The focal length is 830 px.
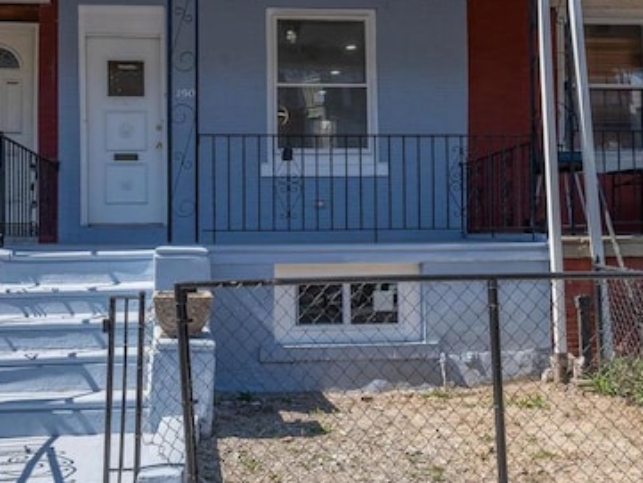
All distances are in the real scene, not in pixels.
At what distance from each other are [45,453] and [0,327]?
1.21 metres

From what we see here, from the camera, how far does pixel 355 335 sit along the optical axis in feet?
23.8

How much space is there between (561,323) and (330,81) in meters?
3.62

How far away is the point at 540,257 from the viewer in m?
7.25

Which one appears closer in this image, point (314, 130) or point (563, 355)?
point (563, 355)

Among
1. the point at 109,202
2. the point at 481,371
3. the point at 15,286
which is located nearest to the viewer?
the point at 15,286

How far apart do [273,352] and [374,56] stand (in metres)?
3.64

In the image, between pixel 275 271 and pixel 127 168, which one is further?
pixel 127 168

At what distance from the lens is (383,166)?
874cm

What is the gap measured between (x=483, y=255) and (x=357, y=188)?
6.46 ft

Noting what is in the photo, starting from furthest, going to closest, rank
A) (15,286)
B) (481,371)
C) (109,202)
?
(109,202) > (481,371) > (15,286)

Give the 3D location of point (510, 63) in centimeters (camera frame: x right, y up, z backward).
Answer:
(205, 194, -905)

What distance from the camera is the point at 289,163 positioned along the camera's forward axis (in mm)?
8573

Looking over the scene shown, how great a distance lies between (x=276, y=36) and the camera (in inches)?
346

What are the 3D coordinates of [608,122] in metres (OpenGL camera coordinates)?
(3.21, 1.35, -9.43)

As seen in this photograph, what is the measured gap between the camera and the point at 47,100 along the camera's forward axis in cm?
836

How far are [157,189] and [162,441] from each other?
478cm

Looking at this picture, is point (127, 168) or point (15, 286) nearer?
point (15, 286)

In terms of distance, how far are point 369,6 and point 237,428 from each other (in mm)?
5156

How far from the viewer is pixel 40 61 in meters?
8.38

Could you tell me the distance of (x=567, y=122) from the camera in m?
7.80

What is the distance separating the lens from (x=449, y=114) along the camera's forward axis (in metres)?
8.90

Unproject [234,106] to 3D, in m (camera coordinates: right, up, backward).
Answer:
(-0.92, 1.42, -8.60)
